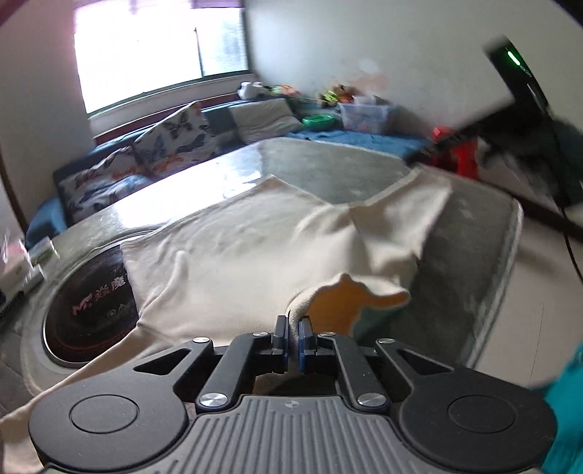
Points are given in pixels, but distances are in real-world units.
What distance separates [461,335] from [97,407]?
251 millimetres

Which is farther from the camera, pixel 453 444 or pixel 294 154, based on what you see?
pixel 294 154

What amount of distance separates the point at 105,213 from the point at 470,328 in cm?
68.7

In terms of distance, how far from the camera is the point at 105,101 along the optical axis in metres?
1.951

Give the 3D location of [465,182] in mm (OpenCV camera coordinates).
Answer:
(350, -149, 455)

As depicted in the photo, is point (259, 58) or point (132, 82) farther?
point (259, 58)

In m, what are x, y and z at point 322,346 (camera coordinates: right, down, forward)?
(0.012, 0.038, 0.109)

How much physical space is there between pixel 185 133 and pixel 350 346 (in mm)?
2197

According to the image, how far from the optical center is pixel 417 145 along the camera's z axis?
1.715 meters

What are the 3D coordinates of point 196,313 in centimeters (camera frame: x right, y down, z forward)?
(-9.2, 5.4, 24.6)

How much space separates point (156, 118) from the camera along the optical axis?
2.110 m

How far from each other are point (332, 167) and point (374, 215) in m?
0.223

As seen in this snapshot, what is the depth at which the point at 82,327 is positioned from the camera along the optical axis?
24.4 centimetres

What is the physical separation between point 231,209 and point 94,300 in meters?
0.248

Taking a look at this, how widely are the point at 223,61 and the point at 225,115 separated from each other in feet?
4.194

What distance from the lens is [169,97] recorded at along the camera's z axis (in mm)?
2313

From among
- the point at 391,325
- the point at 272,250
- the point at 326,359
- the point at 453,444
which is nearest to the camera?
the point at 453,444

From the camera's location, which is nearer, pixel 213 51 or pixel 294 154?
pixel 294 154

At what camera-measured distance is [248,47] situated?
8.845 ft

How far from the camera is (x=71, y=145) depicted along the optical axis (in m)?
1.418

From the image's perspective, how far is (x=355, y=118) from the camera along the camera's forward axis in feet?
6.728

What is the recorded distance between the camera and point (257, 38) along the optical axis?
8.242 feet

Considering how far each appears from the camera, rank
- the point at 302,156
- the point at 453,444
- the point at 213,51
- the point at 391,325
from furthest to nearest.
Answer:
the point at 213,51, the point at 302,156, the point at 391,325, the point at 453,444
